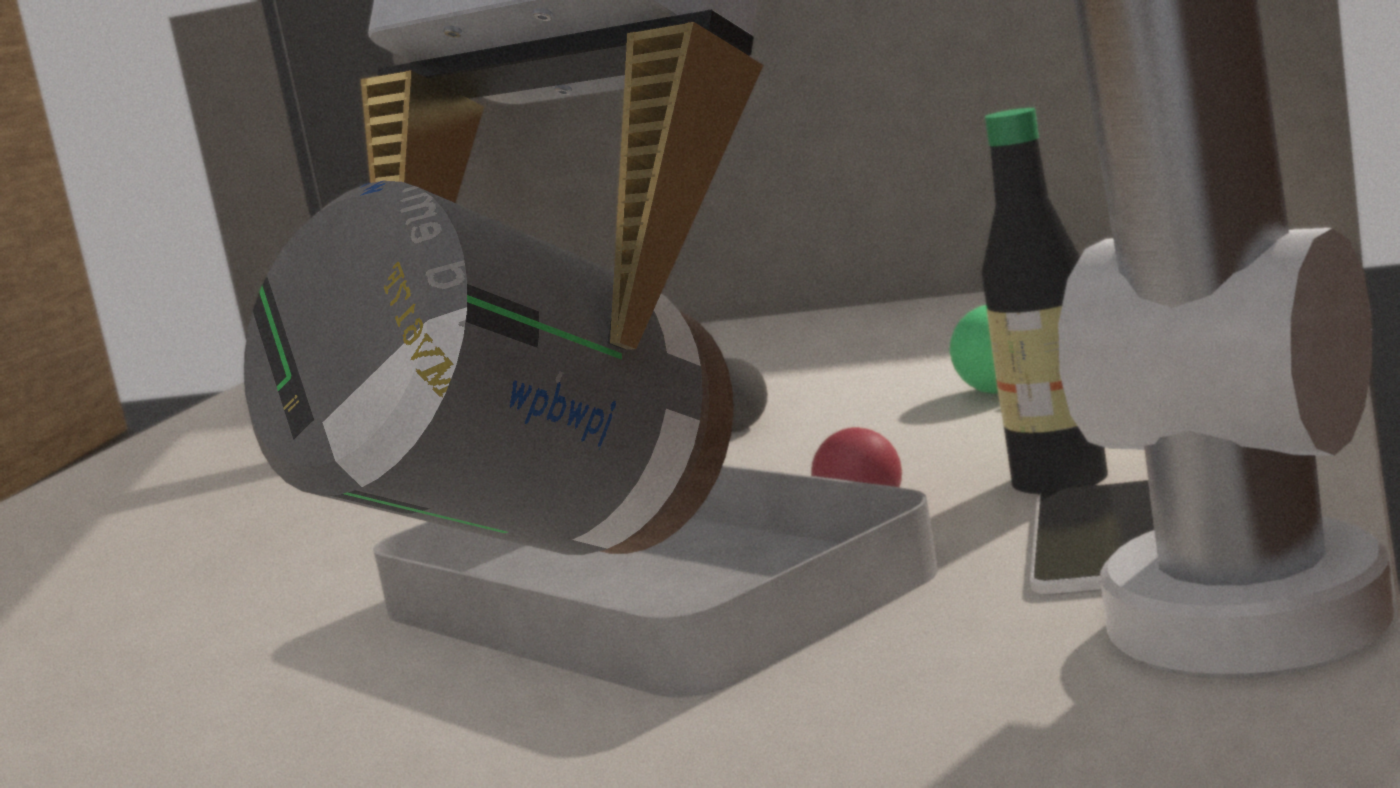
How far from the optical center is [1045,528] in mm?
1026

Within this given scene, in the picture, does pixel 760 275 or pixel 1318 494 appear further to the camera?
pixel 760 275

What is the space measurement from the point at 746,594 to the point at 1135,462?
34.8cm

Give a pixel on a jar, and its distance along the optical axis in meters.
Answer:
(478, 380), 0.422 meters

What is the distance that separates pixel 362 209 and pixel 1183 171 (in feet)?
1.458

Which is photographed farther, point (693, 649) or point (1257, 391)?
point (693, 649)

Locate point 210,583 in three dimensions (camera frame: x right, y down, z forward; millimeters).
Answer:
(-336, 130, 1243)

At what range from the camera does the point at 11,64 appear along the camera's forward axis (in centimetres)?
590.5

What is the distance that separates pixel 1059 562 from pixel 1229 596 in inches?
6.41

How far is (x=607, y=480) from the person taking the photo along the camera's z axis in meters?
0.465

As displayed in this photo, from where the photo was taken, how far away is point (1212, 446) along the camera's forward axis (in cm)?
81.0

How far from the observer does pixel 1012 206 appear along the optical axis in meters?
1.084

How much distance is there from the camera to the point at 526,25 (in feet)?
1.577

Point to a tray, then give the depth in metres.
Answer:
[674,580], 1.068 metres

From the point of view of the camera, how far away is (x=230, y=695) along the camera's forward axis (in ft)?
3.345

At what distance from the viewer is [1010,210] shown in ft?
3.558

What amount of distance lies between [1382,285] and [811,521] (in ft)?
14.604

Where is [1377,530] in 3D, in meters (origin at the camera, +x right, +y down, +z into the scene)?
(0.357, 0.072, 0.956)

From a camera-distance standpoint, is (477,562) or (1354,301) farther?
(477,562)
